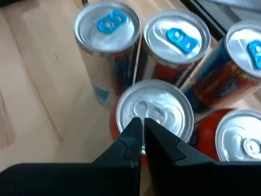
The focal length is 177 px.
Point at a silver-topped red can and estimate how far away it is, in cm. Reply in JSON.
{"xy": [155, 111], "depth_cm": 12.2}
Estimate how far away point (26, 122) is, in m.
0.284
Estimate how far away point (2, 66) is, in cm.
31.9
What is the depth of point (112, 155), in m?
0.062
